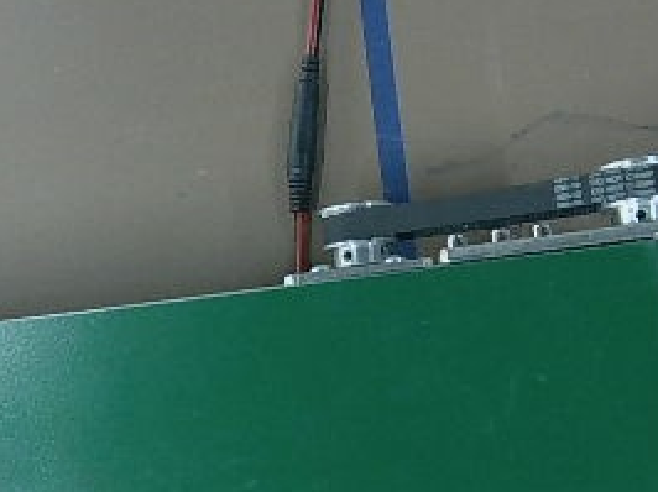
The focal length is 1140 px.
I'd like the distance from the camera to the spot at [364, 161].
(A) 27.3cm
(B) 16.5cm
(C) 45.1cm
C
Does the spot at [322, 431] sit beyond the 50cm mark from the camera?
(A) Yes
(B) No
B
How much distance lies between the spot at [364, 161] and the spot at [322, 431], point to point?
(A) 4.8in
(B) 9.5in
A
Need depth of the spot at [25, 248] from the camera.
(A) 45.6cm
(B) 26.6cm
A
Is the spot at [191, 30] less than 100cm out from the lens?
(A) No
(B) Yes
B
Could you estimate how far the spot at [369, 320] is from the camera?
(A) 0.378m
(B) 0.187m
A
